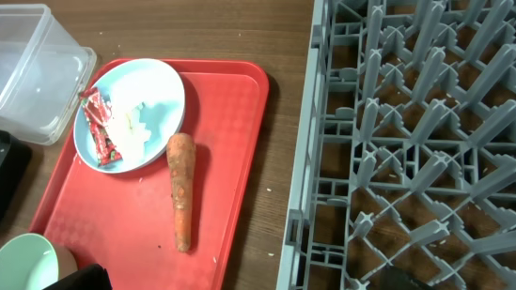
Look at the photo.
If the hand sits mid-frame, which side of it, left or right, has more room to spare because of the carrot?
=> right
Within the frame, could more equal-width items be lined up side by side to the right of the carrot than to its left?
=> yes
